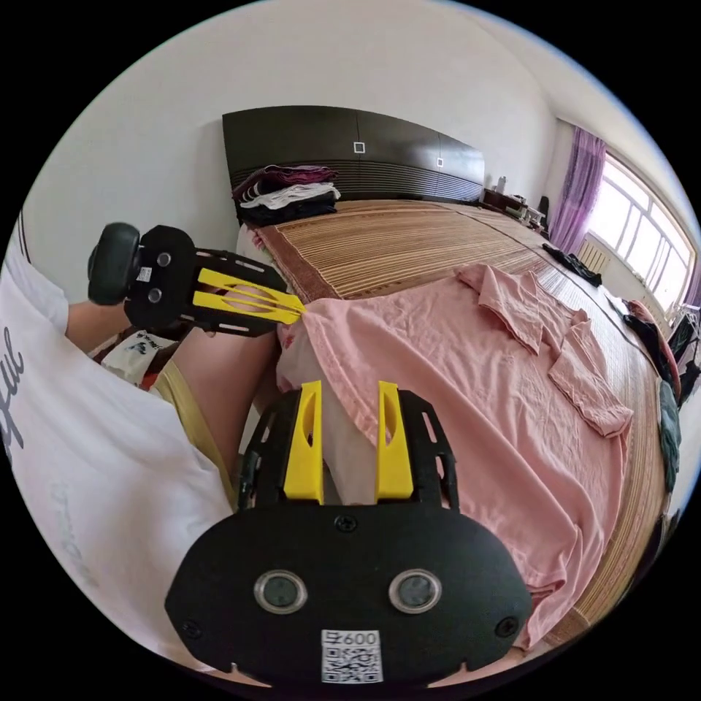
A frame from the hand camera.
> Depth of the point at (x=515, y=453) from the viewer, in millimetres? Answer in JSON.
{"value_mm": 189}
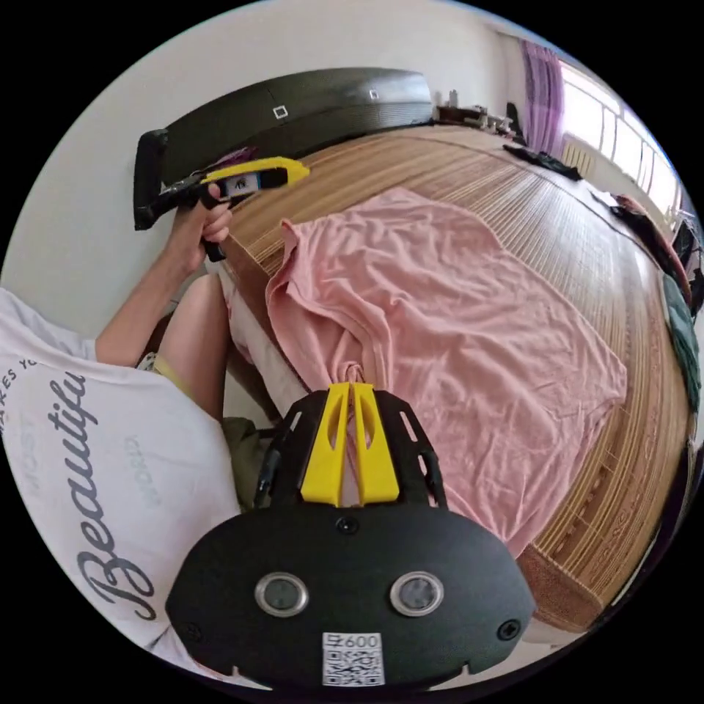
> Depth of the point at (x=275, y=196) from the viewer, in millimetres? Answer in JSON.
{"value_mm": 528}
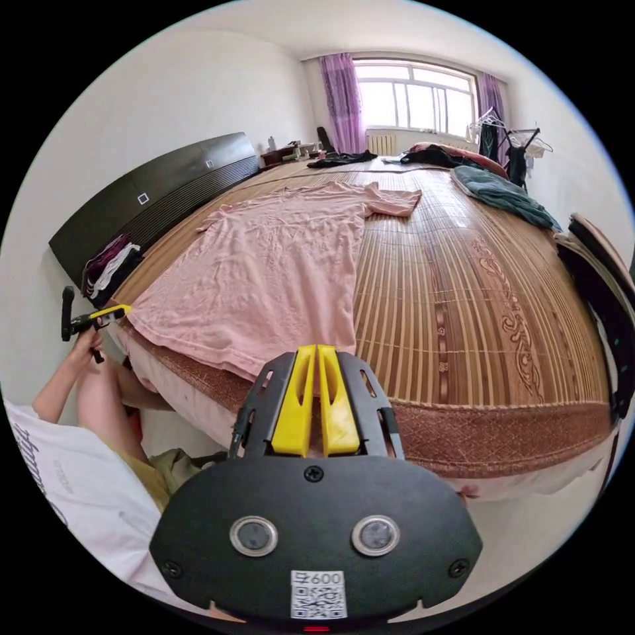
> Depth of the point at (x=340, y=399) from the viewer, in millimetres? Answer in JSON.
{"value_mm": 77}
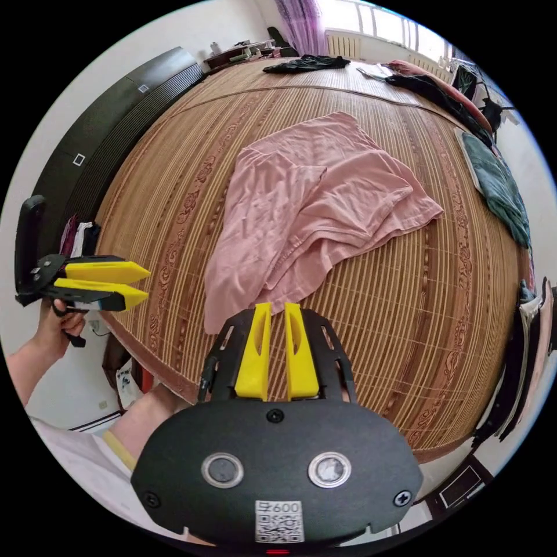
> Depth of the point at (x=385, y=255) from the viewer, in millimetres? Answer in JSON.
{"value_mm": 226}
